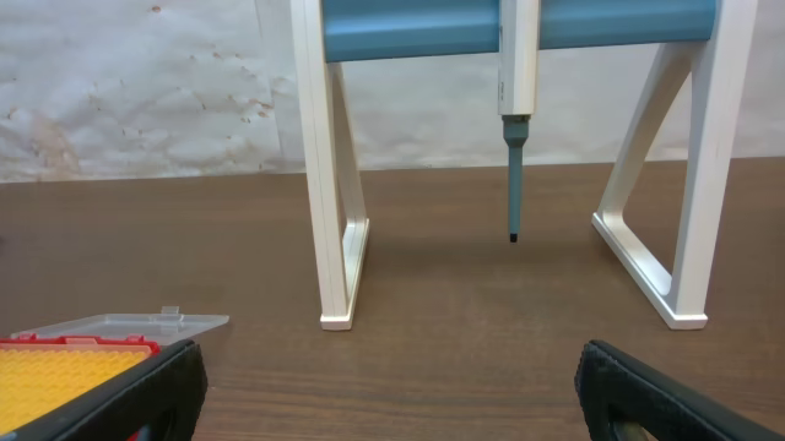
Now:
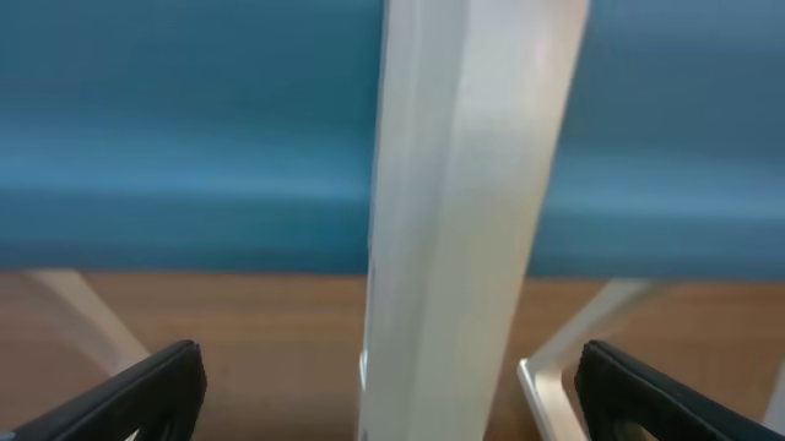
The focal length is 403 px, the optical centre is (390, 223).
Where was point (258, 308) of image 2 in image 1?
[418, 200]
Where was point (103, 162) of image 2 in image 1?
[425, 18]
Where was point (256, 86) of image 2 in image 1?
out of view
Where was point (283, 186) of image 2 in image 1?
[480, 19]
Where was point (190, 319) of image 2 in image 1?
[378, 206]
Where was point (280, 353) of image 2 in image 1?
[437, 218]
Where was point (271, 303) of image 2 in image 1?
[426, 198]
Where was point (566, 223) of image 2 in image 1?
[582, 22]
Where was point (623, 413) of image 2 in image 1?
on the gripper
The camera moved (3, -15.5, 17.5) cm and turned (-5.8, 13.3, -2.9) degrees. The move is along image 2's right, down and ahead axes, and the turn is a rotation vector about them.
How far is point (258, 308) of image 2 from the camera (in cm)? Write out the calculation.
Same point in image 1: (418, 200)
Lens distortion: small
Corrected for the turn = (418, 200) rotated by (5.8, -13.3, 2.9) degrees = (326, 157)
Shift in y = 157 - 308 = -151 px
Pixels from centre = 157 - 223 = -66 px
Depth = (focal length * move down - pixels from centre * move ahead) / shift = (403 * (-15.5) - (-66) * 17.5) / (-151) = (-6246.5 - (-1155)) / (-151) = -5091.5 / (-151) = 33.7 cm
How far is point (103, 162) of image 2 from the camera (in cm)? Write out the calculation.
Same point in image 1: (425, 18)
Lens distortion: small
Corrected for the turn = (425, 18) rotated by (5.8, -13.3, 2.9) degrees = (342, -38)
Shift in x = 342 - 103 = 239 px
Pixels from centre = 342 - 390 = -48 px
Depth = (focal length * move right - pixels from centre * move ahead) / shift = (403 * 3 - (-48) * 17.5) / 239 = (1209 - (-840)) / 239 = 2049 / 239 = 8.6 cm
